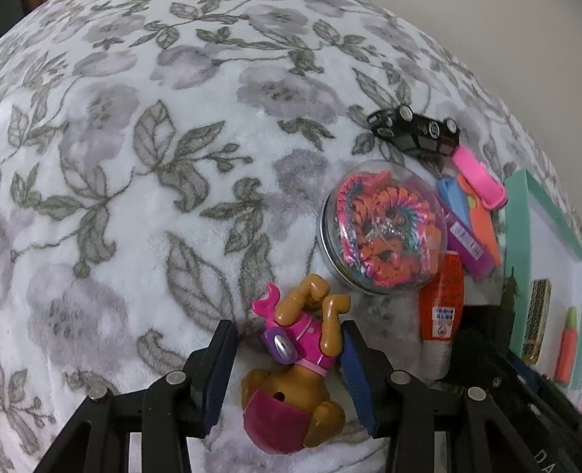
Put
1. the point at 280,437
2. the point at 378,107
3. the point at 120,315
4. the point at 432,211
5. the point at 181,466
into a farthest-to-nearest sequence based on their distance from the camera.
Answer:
the point at 378,107 → the point at 432,211 → the point at 120,315 → the point at 280,437 → the point at 181,466

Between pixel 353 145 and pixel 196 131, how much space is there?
3.88 inches

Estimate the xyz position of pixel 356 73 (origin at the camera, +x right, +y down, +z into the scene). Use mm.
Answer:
(55, -139, 192)

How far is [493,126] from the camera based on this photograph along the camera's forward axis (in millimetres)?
233

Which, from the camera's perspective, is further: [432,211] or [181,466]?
[432,211]

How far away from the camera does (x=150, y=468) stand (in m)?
0.035

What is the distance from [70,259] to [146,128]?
3.50 inches

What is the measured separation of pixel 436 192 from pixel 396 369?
0.407ft

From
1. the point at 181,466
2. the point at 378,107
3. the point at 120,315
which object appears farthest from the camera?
the point at 378,107

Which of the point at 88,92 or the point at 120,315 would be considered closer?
the point at 120,315

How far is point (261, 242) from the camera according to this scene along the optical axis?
0.135 m

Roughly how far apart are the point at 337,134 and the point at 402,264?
0.310 ft

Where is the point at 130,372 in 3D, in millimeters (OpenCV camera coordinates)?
(-79, 65, 102)

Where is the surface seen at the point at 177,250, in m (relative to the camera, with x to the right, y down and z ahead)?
(-0.056, 0.006, 0.125)

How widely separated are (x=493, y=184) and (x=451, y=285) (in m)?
0.079

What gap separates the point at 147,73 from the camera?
0.496 feet

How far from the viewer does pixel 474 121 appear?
0.684 ft

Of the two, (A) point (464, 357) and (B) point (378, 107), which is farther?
(B) point (378, 107)

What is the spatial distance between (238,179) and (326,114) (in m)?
0.079

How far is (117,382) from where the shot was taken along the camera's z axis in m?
0.098

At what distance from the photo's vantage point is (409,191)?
134 millimetres

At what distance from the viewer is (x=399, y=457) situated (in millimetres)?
42

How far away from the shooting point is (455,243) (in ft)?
0.466
